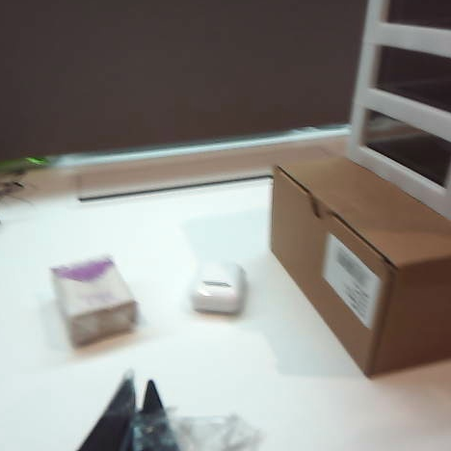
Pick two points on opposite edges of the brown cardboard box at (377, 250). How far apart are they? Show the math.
Real span ≈ 15.1 cm
Edge pixels: (377, 175), (377, 372)
Span in the image = 372 - 175 = 197 px
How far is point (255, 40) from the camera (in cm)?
61.5
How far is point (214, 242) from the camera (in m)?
0.457
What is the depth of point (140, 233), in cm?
48.3
